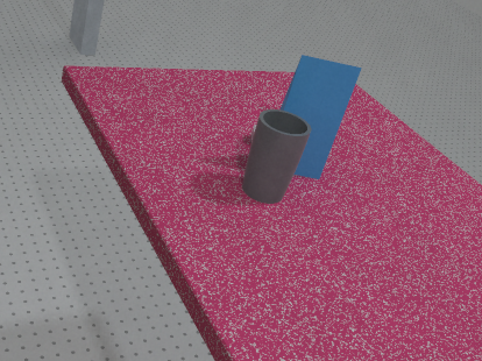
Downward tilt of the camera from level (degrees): 30
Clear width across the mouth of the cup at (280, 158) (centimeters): 5.6
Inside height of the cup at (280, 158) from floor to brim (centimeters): 9.7
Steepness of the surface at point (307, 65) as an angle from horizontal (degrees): 90
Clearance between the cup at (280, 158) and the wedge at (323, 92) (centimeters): 2.8
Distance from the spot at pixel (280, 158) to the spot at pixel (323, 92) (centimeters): 12.0
